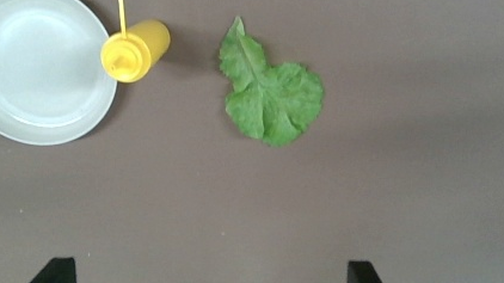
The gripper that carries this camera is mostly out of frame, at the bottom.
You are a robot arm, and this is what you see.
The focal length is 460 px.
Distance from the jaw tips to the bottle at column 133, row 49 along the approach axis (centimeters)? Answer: Approx. 26.2 cm.
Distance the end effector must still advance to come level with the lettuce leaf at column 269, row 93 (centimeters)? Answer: 42.2 cm more.
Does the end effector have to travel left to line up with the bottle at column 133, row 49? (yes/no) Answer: Yes
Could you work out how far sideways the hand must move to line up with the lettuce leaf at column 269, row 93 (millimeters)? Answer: Estimate: 43 mm to the right.
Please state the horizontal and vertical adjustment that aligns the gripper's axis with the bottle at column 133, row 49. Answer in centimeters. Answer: It's 8.8 cm to the left and 7.8 cm up.
